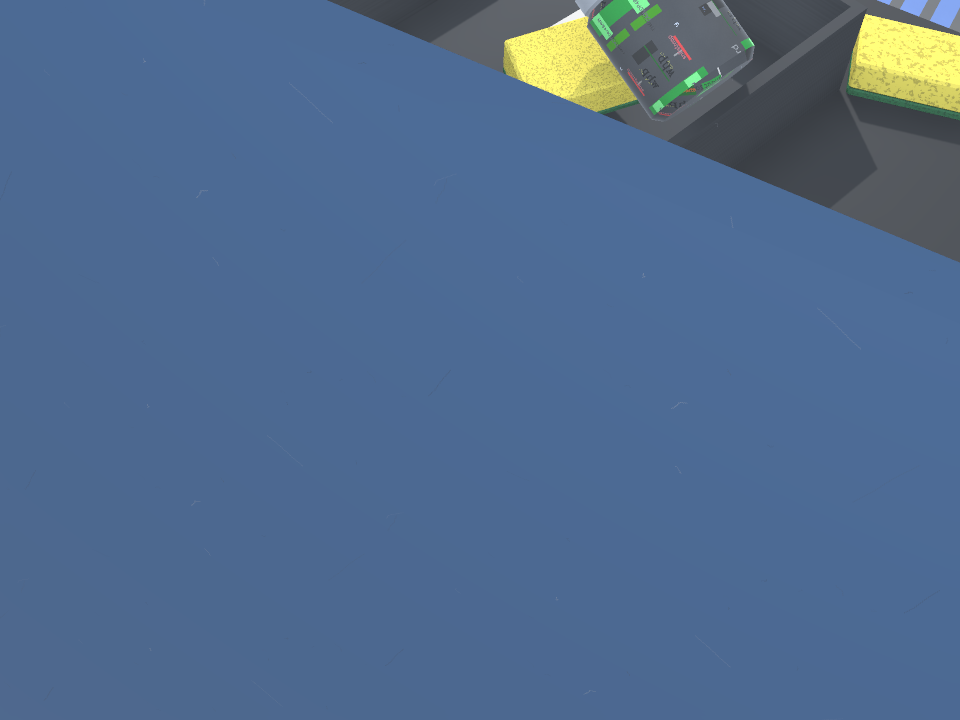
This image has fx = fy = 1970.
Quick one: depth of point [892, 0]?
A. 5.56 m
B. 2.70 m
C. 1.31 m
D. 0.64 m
B

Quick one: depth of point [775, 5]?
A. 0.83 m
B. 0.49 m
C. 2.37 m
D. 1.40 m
D

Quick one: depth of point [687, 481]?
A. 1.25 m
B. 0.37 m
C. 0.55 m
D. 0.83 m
C

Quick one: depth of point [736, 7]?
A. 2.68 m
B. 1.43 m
B

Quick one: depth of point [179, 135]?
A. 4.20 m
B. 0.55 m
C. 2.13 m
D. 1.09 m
B

